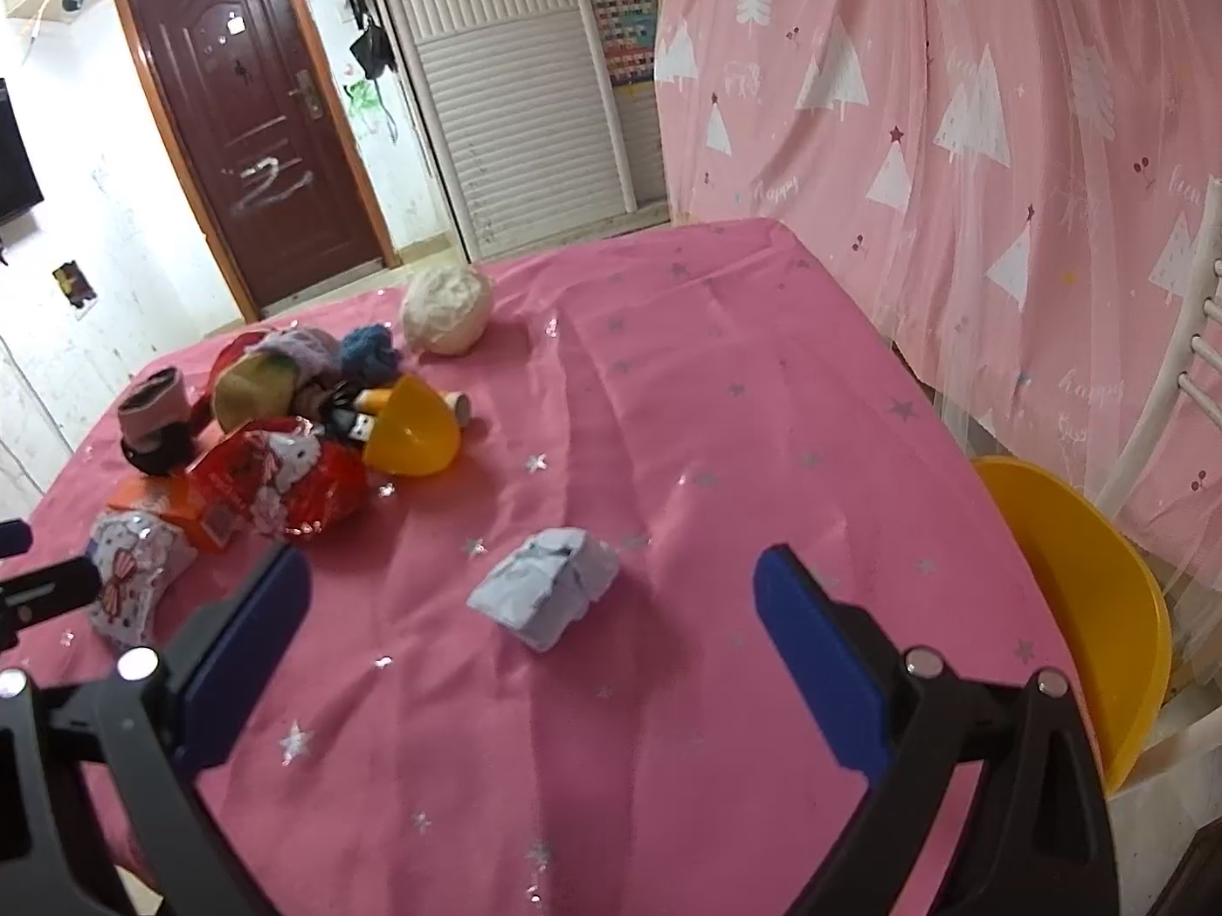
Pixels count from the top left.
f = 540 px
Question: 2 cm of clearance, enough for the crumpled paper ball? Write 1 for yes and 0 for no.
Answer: 0

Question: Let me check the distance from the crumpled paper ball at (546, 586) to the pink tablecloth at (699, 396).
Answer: roughly 12 cm

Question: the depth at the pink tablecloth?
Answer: roughly 22 cm

